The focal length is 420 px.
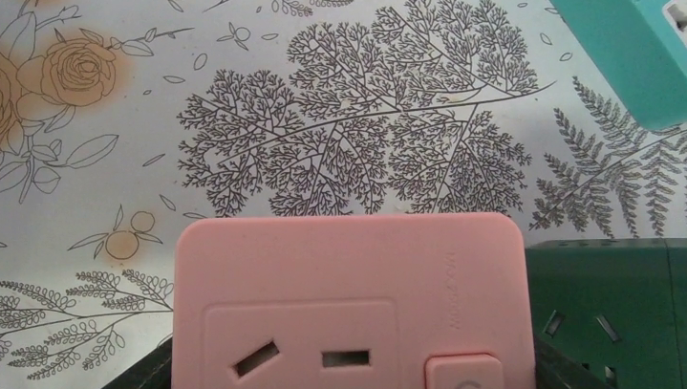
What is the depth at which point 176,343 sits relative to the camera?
0.07m

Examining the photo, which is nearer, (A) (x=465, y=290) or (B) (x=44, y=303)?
(A) (x=465, y=290)

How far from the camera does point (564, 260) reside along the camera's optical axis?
12.6 centimetres

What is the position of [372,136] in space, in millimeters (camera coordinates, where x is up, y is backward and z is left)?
(24, -169, -12)

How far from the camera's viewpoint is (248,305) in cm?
6.5

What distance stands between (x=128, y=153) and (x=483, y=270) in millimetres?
138

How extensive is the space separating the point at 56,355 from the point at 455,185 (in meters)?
0.16

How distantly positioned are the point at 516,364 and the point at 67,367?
0.15 m

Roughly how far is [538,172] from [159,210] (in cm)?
15.6

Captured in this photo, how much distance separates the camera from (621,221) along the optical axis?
182mm

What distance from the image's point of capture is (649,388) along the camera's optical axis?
0.355ft

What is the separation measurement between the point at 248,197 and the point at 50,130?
7.7cm

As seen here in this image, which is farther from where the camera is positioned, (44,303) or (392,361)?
(44,303)

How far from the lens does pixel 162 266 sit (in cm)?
15.4

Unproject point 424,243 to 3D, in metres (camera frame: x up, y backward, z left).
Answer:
(-0.008, -0.069, -0.013)

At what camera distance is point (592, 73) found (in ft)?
0.61

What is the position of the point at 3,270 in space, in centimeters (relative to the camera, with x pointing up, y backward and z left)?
(-2.7, -14.6, 12.1)

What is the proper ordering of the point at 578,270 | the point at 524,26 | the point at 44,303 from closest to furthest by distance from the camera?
the point at 578,270, the point at 44,303, the point at 524,26

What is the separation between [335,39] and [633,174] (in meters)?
0.14

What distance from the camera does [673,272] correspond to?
0.11 m

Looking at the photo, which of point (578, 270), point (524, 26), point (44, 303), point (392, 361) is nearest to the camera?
point (392, 361)

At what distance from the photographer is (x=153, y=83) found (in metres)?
0.16

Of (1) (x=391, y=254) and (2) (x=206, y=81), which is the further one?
(2) (x=206, y=81)
